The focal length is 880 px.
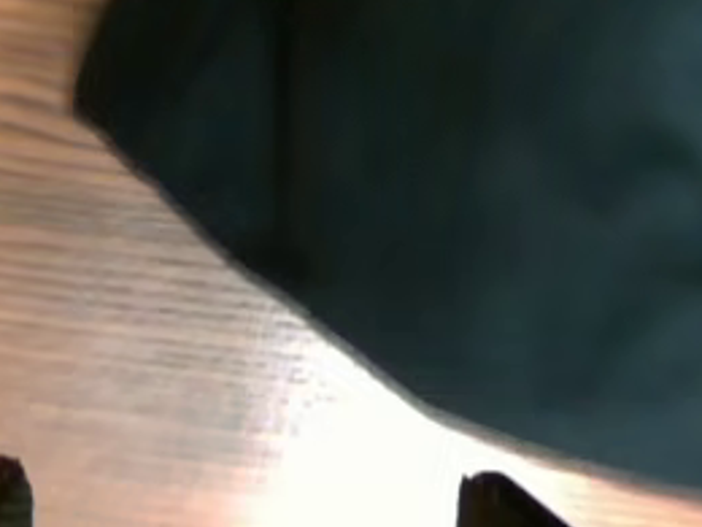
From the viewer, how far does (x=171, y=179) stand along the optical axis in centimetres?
15.9

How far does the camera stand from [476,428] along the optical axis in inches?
7.40

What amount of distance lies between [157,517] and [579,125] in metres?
0.123

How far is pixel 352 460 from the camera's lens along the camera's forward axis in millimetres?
192

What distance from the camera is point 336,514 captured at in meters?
0.199

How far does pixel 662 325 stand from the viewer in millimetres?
177

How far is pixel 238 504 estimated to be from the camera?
0.645ft

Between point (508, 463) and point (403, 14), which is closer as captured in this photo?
point (403, 14)

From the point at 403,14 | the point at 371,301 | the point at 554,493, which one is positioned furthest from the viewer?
the point at 554,493

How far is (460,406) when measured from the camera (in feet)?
0.608

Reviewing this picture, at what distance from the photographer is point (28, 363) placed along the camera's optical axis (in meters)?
0.178

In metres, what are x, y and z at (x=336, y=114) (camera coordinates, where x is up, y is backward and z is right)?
(0.026, -0.155, -0.003)

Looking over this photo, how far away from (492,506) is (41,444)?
0.130 metres

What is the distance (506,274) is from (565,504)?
59 millimetres

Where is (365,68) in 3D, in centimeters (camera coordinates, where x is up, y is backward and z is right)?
(3.4, -15.1, 0.2)

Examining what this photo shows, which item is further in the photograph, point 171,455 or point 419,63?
point 171,455

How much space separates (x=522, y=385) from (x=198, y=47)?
93 millimetres

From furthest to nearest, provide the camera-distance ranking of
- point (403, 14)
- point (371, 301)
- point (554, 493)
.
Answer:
point (554, 493)
point (371, 301)
point (403, 14)

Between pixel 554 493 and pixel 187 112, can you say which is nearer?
pixel 187 112

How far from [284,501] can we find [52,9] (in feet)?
0.378

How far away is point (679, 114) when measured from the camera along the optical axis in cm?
15.7

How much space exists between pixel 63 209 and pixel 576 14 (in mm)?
98

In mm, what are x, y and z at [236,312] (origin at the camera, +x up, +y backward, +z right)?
(-9, -173, -23)
